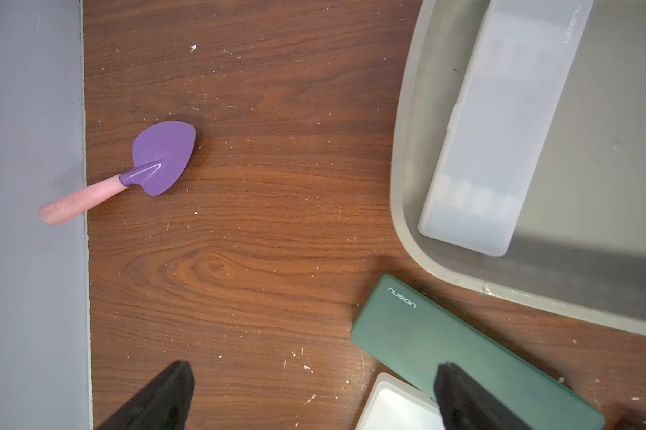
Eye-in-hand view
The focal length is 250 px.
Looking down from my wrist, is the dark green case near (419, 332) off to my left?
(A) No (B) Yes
A
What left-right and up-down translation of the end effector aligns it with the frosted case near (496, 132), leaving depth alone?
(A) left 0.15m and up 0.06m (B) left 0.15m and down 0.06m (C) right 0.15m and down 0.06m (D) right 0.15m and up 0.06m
D
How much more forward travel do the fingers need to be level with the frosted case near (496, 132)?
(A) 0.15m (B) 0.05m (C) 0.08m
A
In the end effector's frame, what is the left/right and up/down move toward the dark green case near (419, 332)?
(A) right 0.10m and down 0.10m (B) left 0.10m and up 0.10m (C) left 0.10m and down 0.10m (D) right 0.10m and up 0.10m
A
